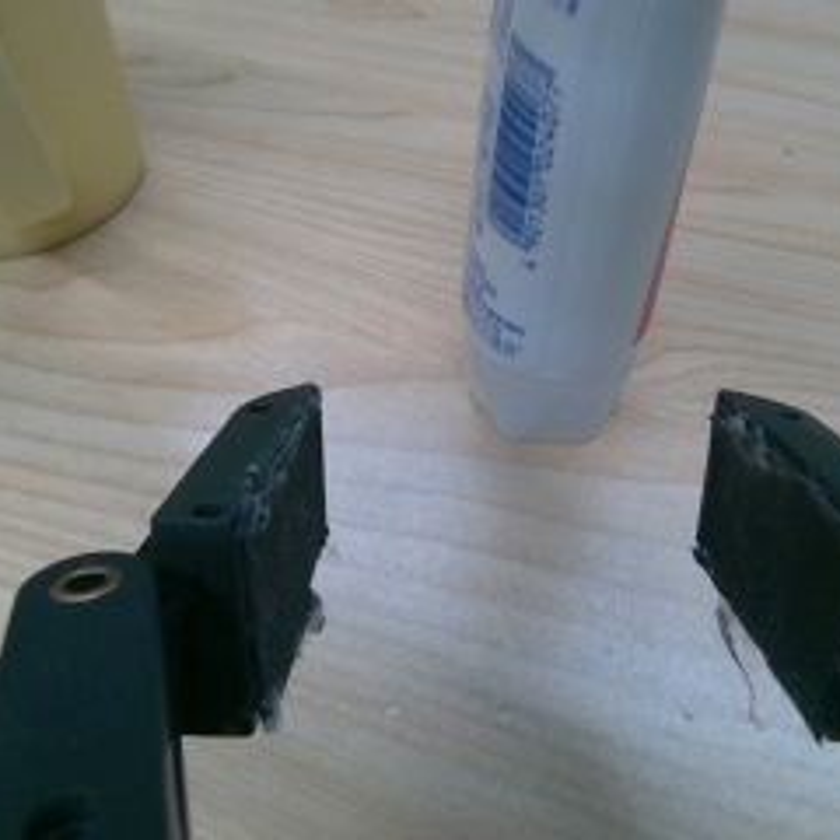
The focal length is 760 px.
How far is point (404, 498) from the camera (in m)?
0.165
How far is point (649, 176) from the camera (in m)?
0.115
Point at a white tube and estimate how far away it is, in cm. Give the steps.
Location: (579, 211)
Edge pixels: (473, 203), (671, 226)
Apparent size = √((671 - 473)² + (226 - 203)²) = 199 px
Physical size ≈ 3.3 cm
Depth = focal length × physical size / apparent size = 760 × 3.3 / 199 = 12.6 cm
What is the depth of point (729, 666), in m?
0.144
